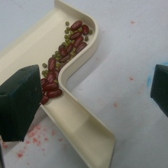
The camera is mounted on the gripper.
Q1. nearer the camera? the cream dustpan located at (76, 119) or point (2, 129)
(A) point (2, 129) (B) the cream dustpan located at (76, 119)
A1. (A) point (2, 129)

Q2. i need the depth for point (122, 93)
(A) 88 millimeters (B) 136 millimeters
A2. (B) 136 millimeters

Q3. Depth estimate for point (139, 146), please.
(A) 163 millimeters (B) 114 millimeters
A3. (B) 114 millimeters

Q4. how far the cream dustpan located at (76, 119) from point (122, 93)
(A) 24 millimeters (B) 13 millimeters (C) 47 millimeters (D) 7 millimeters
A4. (C) 47 millimeters

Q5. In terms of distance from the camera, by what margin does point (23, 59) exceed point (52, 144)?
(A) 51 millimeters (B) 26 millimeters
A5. (A) 51 millimeters

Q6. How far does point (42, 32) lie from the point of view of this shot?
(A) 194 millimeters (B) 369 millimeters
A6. (A) 194 millimeters

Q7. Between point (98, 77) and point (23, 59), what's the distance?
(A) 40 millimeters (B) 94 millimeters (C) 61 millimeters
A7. (B) 94 millimeters

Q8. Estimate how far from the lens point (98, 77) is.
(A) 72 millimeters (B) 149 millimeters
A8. (B) 149 millimeters

